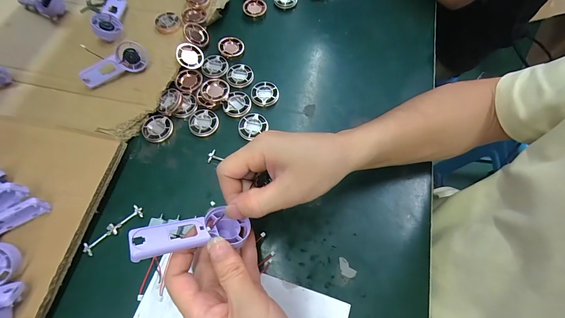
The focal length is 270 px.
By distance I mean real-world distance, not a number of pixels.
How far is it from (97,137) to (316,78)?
30.8 cm

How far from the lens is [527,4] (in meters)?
0.550

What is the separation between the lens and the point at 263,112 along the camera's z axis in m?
0.378

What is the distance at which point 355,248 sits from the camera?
0.310 meters

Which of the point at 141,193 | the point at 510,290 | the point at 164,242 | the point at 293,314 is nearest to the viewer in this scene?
the point at 164,242

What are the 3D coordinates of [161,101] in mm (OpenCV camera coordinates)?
(-169, -80, 377)

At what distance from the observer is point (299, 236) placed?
0.314m

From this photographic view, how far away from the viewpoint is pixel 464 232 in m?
0.316

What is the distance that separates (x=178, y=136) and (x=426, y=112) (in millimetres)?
308

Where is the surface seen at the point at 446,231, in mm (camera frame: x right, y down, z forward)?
(205, 91, 338)

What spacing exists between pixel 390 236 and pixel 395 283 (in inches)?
1.99

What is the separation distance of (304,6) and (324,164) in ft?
1.182

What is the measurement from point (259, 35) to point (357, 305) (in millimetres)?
401

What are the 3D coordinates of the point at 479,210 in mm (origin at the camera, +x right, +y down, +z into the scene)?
(230, 60, 315)

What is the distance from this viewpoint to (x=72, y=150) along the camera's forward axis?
1.086 feet

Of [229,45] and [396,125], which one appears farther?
[229,45]

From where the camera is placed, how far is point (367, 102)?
1.278 feet

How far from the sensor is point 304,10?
1.515ft

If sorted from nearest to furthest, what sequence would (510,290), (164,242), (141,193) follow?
(164,242) → (510,290) → (141,193)

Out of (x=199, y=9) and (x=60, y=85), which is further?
(x=199, y=9)

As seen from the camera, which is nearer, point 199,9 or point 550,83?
point 550,83

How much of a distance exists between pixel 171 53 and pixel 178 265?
1.056 ft

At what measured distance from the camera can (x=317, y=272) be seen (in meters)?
0.299
